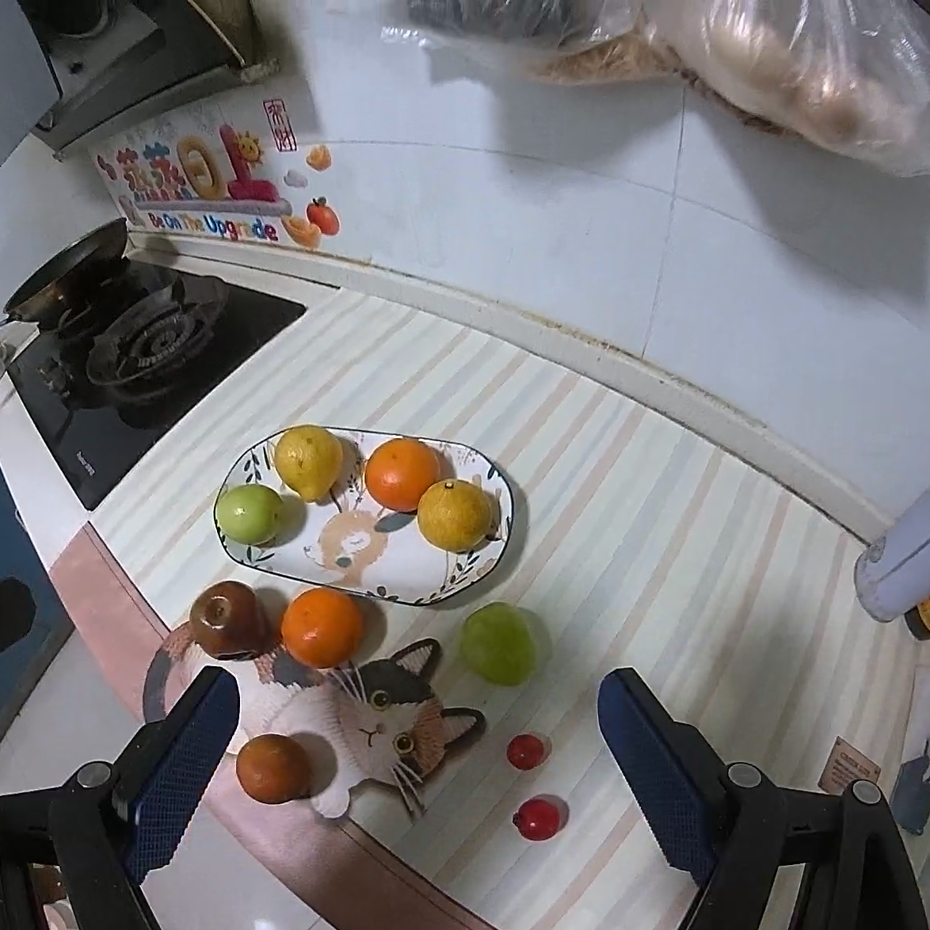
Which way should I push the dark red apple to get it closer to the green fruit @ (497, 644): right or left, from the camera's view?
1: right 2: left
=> 1
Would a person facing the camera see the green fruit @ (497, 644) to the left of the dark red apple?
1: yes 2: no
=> 1
